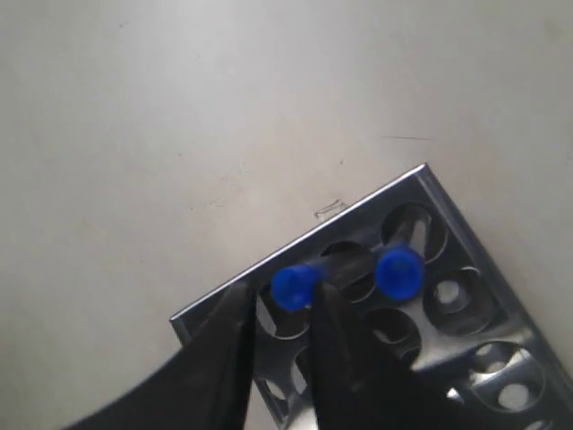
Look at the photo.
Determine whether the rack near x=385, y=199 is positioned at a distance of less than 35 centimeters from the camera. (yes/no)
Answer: Yes.
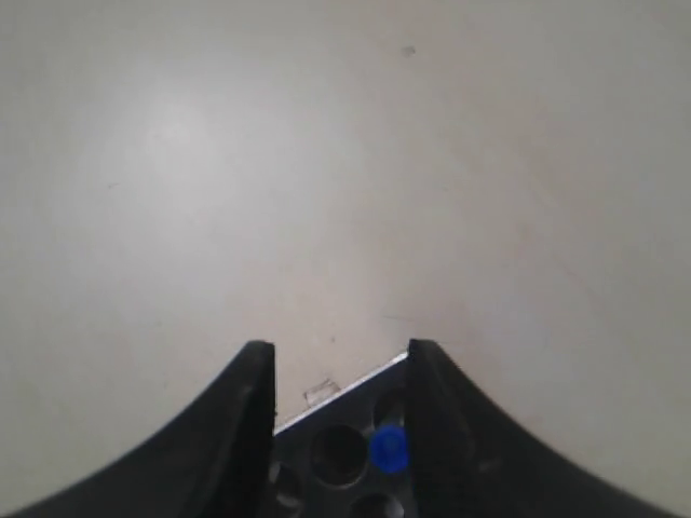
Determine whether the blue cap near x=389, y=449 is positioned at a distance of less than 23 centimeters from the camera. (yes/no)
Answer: Yes.
